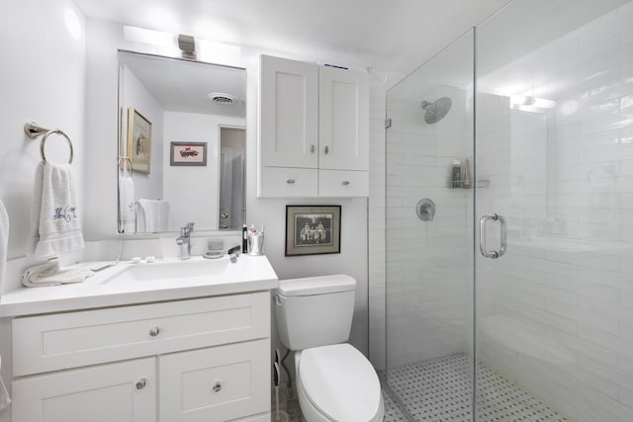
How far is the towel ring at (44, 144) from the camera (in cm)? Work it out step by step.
Endpoints: (47, 131), (47, 161)
True span ≈ 12.1 cm
Span in the image = 161 - 131 = 30 px
Focal length ≈ 270 px
Depth = focal length × true span / span in the image = 270 × 12.1 / 30 = 108.9 cm
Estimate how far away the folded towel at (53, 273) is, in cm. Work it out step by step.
Endpoints: (21, 280), (94, 272)
True span ≈ 29.4 cm
Span in the image = √((94 - 21)² + (280 - 272)²) = 73 px
Depth = focal length × true span / span in the image = 270 × 29.4 / 73 = 108.7 cm
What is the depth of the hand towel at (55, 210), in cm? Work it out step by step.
Endpoints: (59, 163), (58, 256)
True span ≈ 36.5 cm
Span in the image = √((59 - 58)² + (256 - 163)²) = 93 px
Depth = focal length × true span / span in the image = 270 × 36.5 / 93 = 106.0 cm
